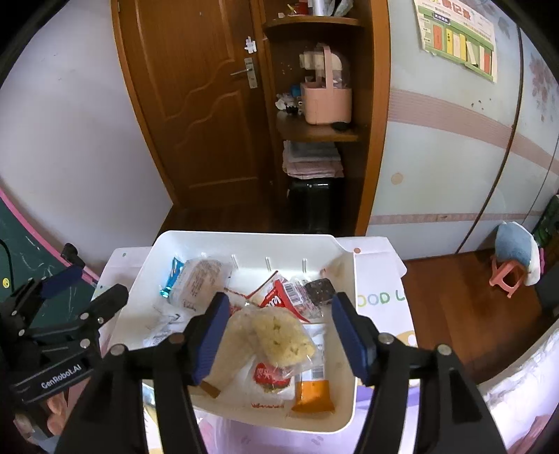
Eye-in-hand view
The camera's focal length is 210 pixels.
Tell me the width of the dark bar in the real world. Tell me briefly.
Close to 41 millimeters.

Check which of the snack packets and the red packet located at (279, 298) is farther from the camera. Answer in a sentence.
It would be the red packet.

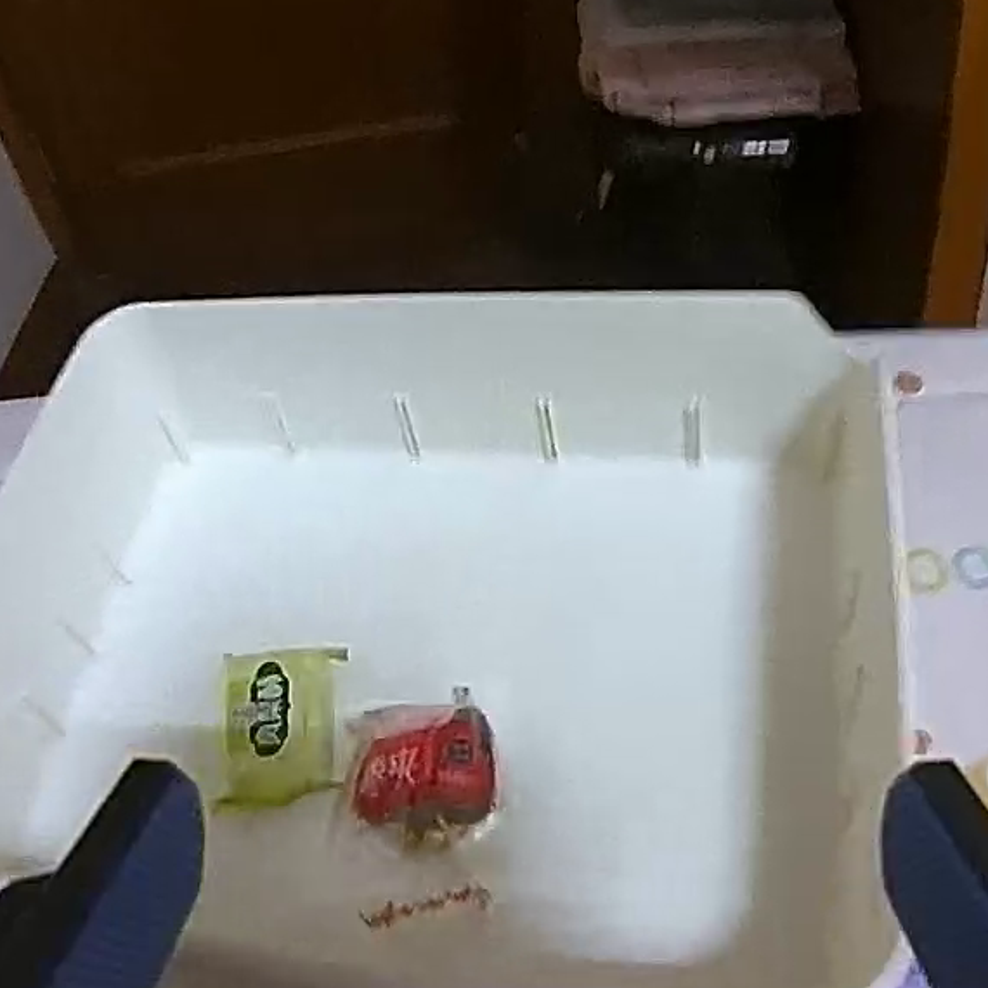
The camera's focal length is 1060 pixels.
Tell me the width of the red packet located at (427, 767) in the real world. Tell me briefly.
Close to 53 millimeters.

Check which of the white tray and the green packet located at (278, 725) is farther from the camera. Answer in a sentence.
It would be the green packet.

